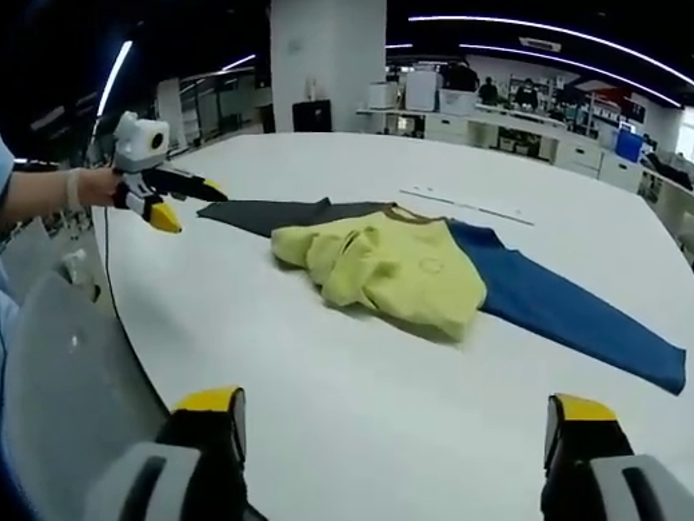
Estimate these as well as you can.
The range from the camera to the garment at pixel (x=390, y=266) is 13.0 in.
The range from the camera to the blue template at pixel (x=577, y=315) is 9.9 in.
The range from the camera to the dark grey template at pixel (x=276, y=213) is 21.7 in.
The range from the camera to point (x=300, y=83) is 102.4 in.
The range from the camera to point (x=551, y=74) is 146.9 in.
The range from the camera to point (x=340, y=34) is 87.6 in.
